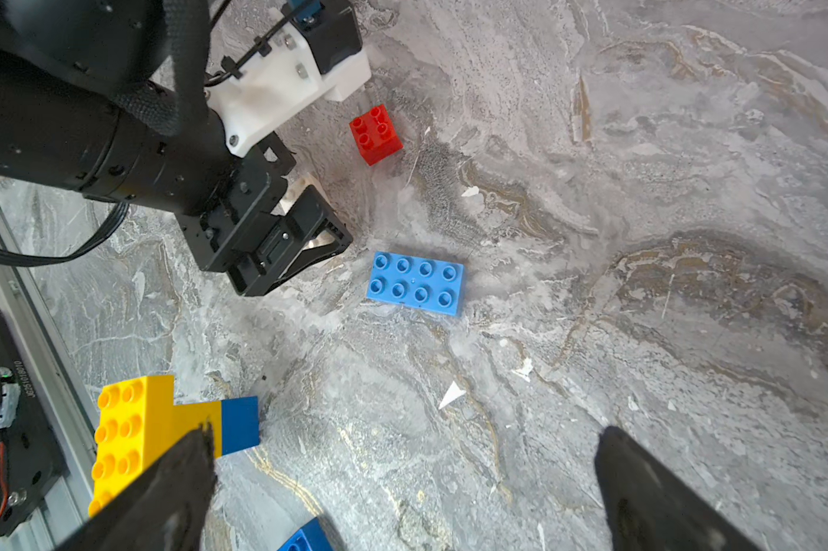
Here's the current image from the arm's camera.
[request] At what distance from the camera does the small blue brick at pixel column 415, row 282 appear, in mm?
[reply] 272
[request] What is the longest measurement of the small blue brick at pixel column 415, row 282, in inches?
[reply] 2.5
